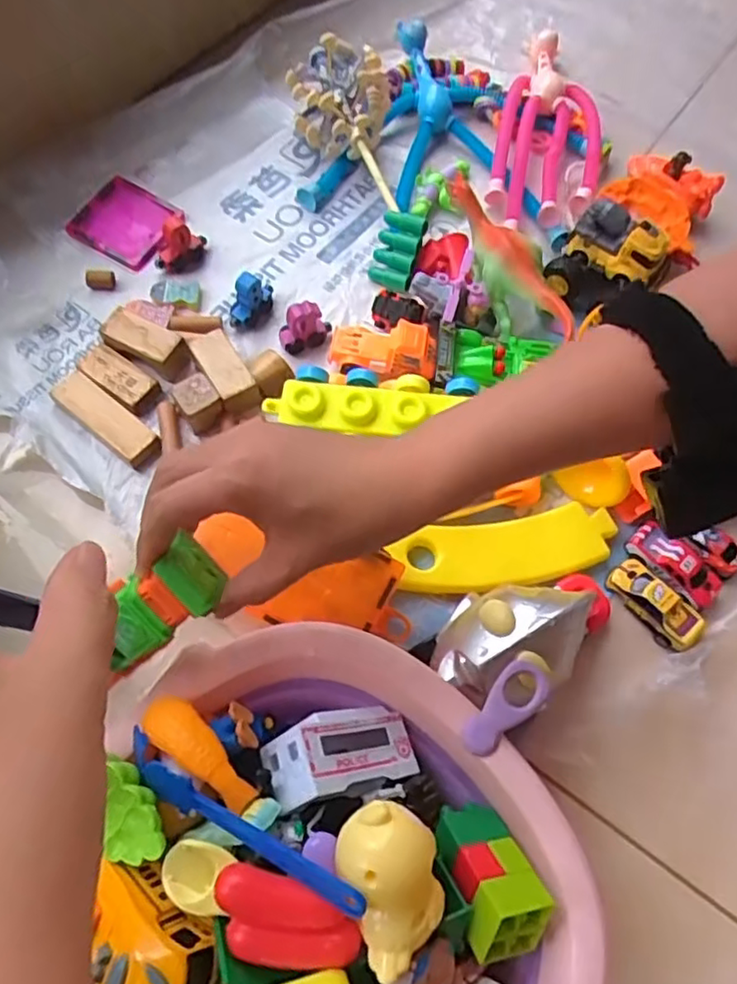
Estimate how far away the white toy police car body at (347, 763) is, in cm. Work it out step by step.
Edges: (270, 778), (408, 732)
True size ~ 7.6 cm
Apparent size = sqrt((408 - 270)**2 + (778 - 732)**2) = 145 px
Focal length ~ 650 px
Distance from the camera = focal length * true size / apparent size = 650 * 7.6 / 145 = 34.1 cm
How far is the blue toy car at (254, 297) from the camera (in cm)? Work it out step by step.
Edges: (247, 271), (247, 330)
True size ~ 4.9 cm
Apparent size = 330 - 271 = 59 px
Distance from the camera = focal length * true size / apparent size = 650 * 4.9 / 59 = 54.0 cm
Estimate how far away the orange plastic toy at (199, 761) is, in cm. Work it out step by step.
Edges: (150, 704), (254, 803)
True size ~ 6.9 cm
Apparent size = sqrt((254 - 150)**2 + (803 - 704)**2) = 144 px
Distance from the camera = focal length * true size / apparent size = 650 * 6.9 / 144 = 31.1 cm
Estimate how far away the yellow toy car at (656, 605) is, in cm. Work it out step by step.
Edges: (617, 566), (695, 645)
True size ~ 7.9 cm
Apparent size = sqrt((695 - 617)**2 + (645 - 566)**2) = 111 px
Distance from the camera = focal length * true size / apparent size = 650 * 7.9 / 111 = 46.3 cm
